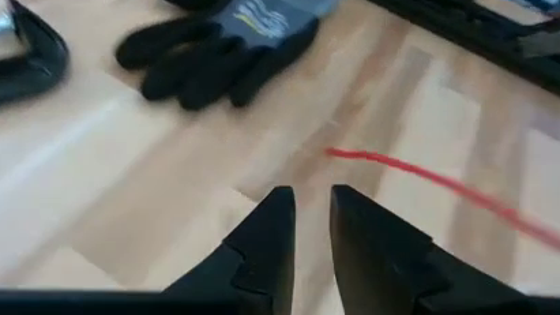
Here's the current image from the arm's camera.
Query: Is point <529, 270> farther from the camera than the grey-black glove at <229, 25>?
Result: no
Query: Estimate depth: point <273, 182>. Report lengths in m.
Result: around 0.276 m
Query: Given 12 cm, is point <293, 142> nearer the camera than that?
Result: no
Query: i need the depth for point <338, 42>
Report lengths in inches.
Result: around 15.6 in
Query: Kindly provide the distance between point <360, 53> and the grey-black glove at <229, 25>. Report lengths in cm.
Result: around 12.6 cm
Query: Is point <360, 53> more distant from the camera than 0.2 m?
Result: yes
